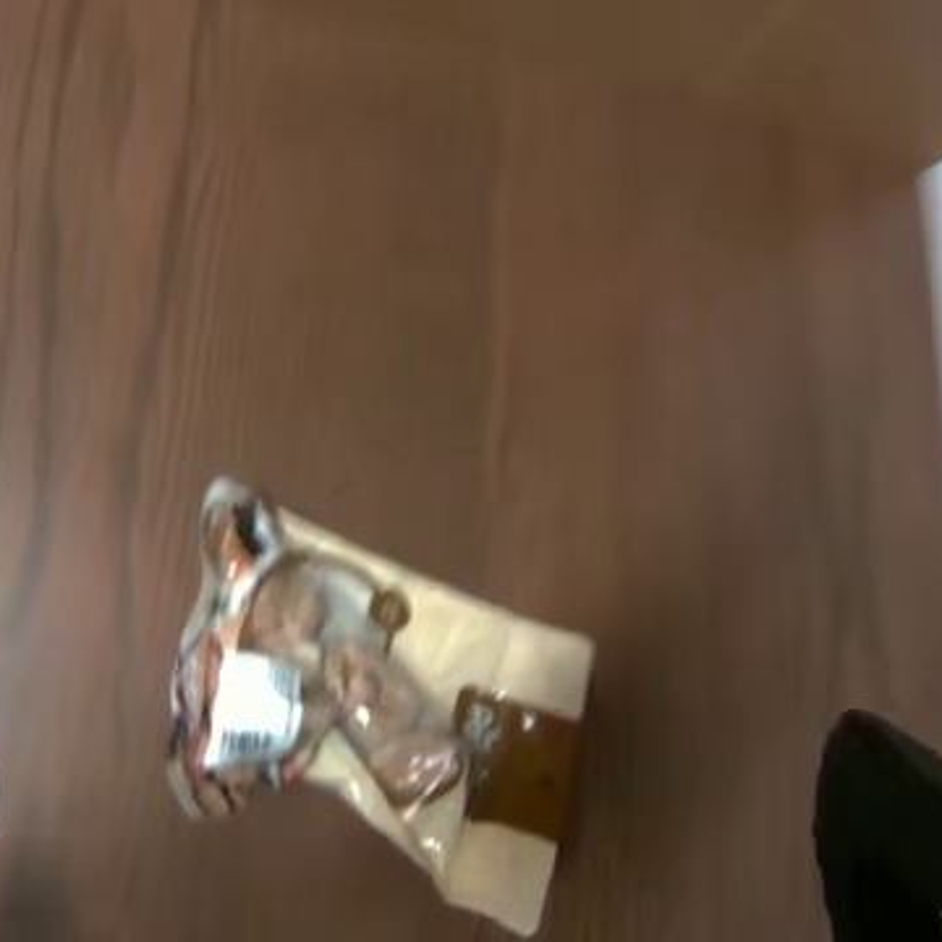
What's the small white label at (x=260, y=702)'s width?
Just about 39 mm.
